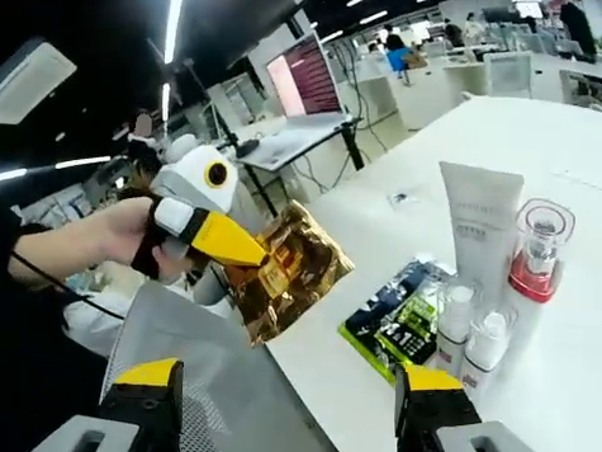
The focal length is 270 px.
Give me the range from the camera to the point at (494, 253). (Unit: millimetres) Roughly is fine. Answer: roughly 146 millimeters
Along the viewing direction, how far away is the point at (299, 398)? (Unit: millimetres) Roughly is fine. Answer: roughly 259 millimeters
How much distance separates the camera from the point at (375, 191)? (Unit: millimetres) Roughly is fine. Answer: roughly 557 millimeters
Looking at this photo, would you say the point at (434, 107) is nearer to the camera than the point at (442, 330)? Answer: no
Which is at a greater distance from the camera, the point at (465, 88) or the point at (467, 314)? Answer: the point at (465, 88)
